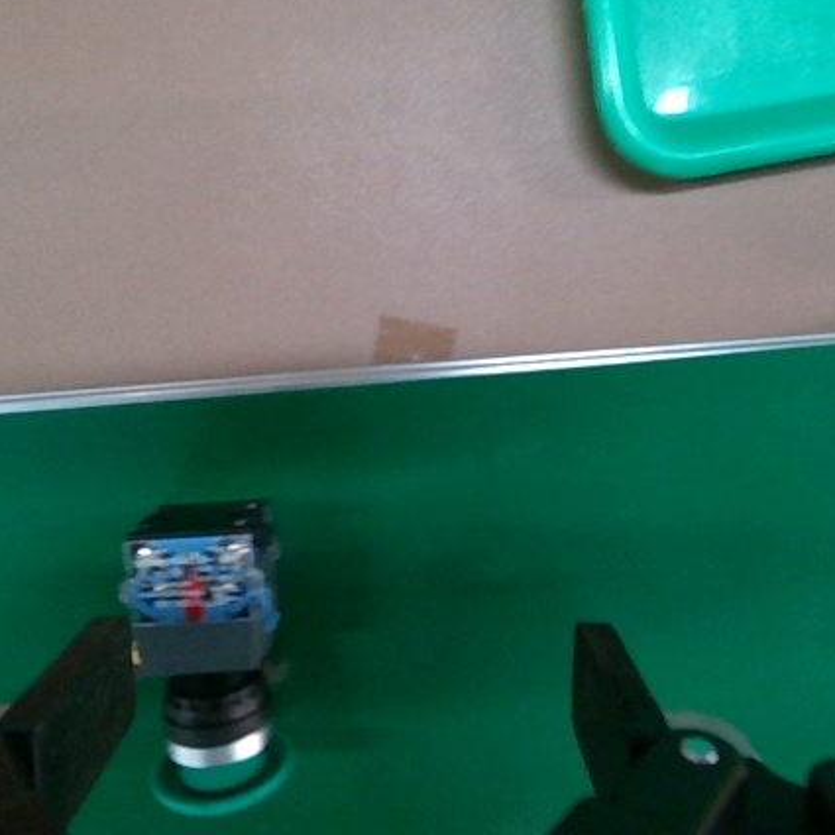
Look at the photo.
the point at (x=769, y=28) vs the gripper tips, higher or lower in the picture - higher
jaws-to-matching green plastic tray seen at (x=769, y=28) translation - 5.5 inches to the right, 6.6 inches up, 4.9 inches forward
